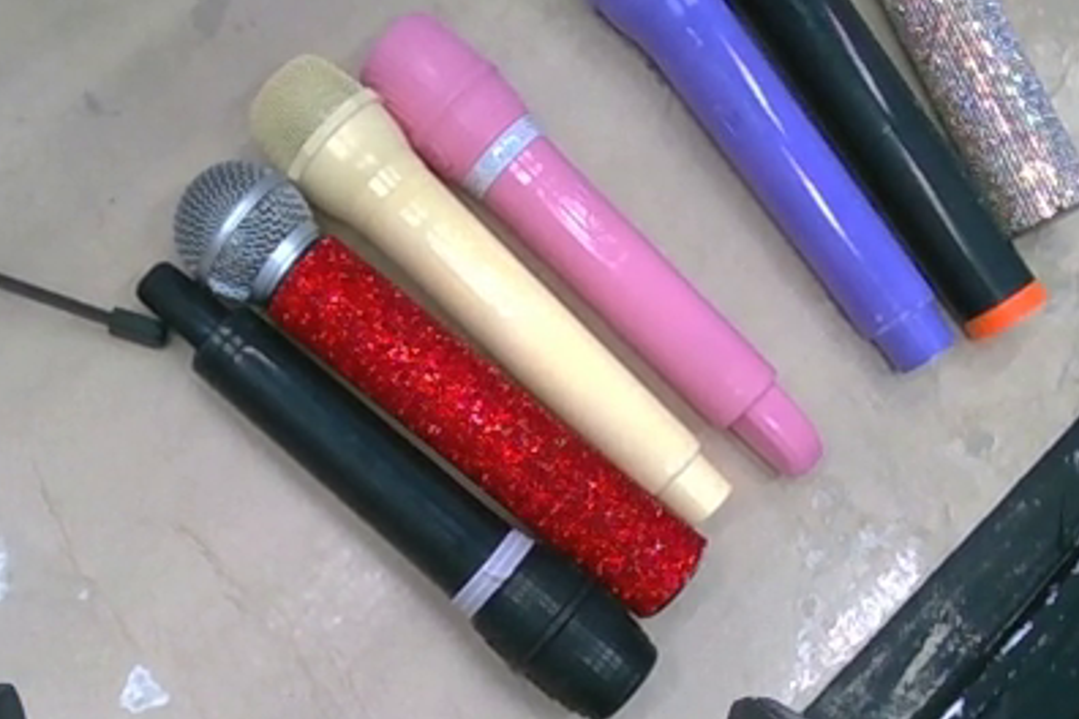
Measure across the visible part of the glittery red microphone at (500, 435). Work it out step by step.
Real span ≈ 22.8 cm
Opposite edges: (191, 188), (685, 583)
Span in pixels = sqrt((685 - 191)^2 + (583 - 188)^2) = 633 px
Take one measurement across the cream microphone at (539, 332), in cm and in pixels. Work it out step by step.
Real span ≈ 23.1 cm
Opposite edges: (270, 78), (719, 502)
Span in pixels = sqrt((719 - 270)^2 + (502 - 78)^2) = 618 px
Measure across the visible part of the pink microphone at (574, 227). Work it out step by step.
Real span ≈ 23.5 cm
Opposite edges: (381, 35), (811, 464)
Span in pixels = sqrt((811 - 381)^2 + (464 - 35)^2) = 607 px
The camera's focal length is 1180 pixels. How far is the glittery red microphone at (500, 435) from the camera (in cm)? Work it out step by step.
Depth = focal length * real span / span in pixels = 1180 * 22.8 / 633 = 42.5 cm
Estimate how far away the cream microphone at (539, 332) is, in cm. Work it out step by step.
Depth = focal length * real span / span in pixels = 1180 * 23.1 / 618 = 44.1 cm
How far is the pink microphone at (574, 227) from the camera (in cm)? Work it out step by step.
Depth = focal length * real span / span in pixels = 1180 * 23.5 / 607 = 45.7 cm
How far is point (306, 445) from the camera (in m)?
0.429
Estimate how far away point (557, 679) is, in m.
0.418
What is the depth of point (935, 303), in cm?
47.5
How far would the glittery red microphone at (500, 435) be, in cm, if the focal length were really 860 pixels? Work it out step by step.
Depth = focal length * real span / span in pixels = 860 * 22.8 / 633 = 31.0 cm
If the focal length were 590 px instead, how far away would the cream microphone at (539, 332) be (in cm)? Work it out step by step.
Depth = focal length * real span / span in pixels = 590 * 23.1 / 618 = 22.1 cm
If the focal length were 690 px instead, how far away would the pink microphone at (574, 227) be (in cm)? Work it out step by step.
Depth = focal length * real span / span in pixels = 690 * 23.5 / 607 = 26.7 cm
